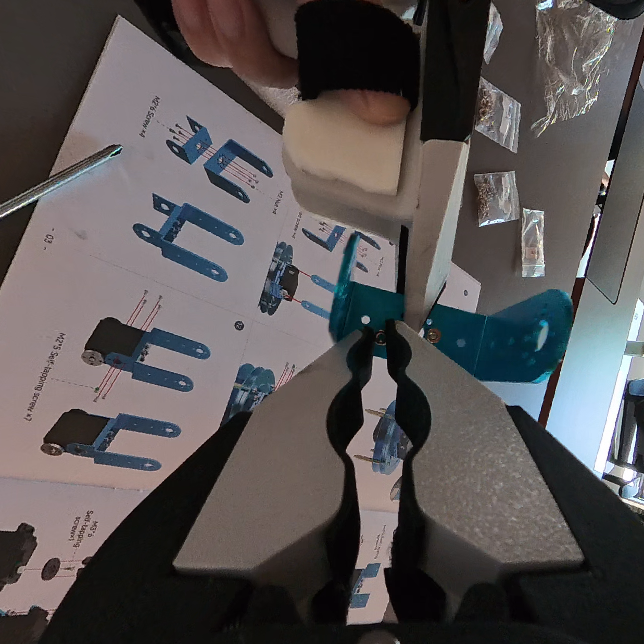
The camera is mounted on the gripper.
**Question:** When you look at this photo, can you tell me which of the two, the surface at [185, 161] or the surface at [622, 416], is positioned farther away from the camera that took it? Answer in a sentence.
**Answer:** Of the surface at [185, 161] and the surface at [622, 416], the one with the larger depth is the surface at [622, 416].

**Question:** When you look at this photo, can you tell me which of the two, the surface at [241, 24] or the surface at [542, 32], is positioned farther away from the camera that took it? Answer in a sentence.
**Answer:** Of the surface at [241, 24] and the surface at [542, 32], the one with the larger depth is the surface at [542, 32].

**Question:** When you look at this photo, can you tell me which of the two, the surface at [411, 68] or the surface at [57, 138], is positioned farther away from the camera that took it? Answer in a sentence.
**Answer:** Of the surface at [411, 68] and the surface at [57, 138], the one with the larger depth is the surface at [57, 138].

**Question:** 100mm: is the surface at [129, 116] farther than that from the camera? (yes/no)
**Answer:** Yes

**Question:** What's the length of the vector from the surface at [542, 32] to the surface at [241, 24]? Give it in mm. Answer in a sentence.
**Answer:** A string stretched from the surface at [542, 32] to the surface at [241, 24] would measure 355mm.

